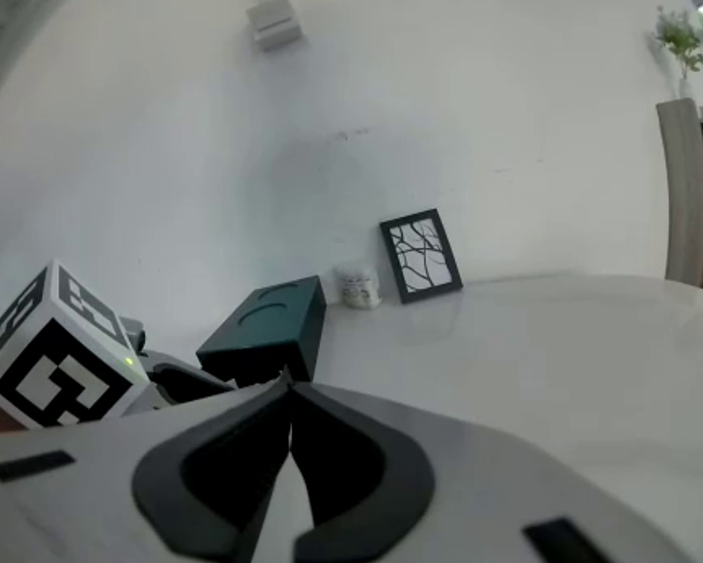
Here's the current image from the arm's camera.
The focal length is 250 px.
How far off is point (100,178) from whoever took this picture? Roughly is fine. 389 mm.
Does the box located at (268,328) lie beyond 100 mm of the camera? Yes.
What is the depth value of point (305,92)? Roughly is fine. 369 mm.
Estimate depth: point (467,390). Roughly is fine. 252 mm.
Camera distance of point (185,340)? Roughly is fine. 530 mm.
